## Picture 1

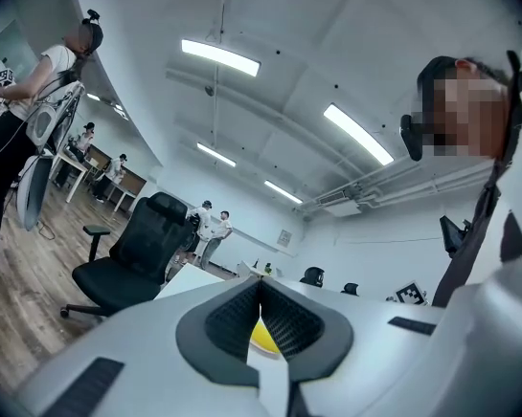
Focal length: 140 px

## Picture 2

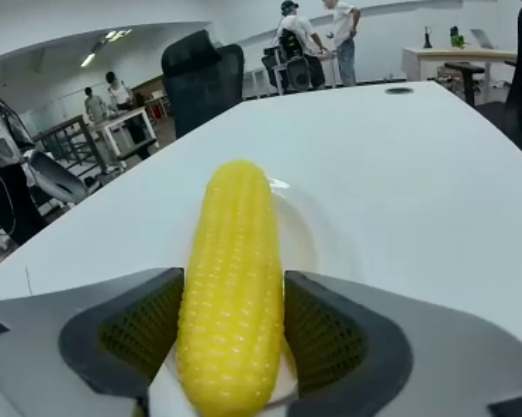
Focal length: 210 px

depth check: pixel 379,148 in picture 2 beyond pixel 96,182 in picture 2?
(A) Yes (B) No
B
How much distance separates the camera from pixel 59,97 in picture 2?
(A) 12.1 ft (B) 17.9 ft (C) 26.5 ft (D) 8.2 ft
A
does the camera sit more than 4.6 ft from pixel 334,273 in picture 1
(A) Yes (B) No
A
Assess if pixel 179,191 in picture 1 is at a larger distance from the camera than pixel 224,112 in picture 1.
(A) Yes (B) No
A
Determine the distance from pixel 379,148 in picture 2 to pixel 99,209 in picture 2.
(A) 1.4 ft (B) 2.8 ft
A
